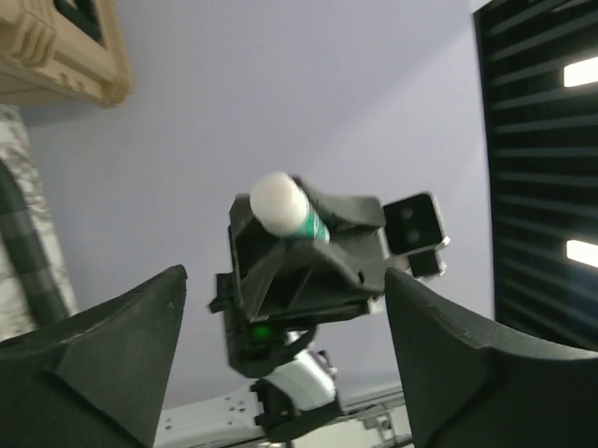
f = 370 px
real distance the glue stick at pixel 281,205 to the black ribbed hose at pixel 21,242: 0.617 m.
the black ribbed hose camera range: 0.565 m.
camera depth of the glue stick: 0.125 m.
